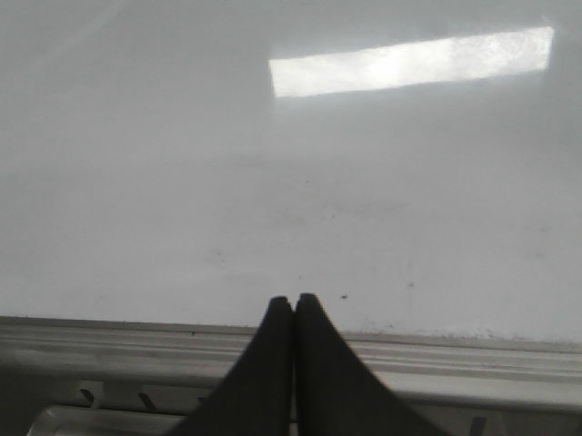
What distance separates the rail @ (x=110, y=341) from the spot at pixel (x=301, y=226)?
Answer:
about 8.1 centimetres
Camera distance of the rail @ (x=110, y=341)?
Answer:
about 16.3 centimetres
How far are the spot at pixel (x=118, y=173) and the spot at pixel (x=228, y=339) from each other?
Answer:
about 8.0 centimetres
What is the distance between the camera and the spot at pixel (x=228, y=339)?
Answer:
about 15.7 centimetres
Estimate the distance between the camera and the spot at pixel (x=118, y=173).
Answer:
about 18.0 centimetres
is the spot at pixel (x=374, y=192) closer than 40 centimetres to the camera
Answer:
yes
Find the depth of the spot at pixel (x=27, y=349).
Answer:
about 16.5 centimetres
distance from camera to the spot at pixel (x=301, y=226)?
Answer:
about 17.0 centimetres
